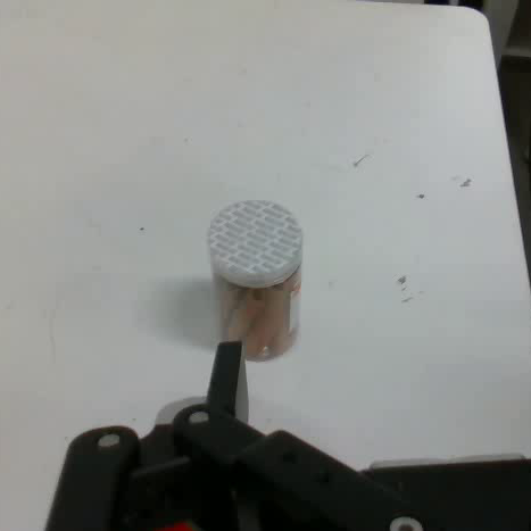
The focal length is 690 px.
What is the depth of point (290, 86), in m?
0.72
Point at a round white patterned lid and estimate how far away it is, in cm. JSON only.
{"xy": [254, 235], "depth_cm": 45.1}
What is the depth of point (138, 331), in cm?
54.0
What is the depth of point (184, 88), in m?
0.71
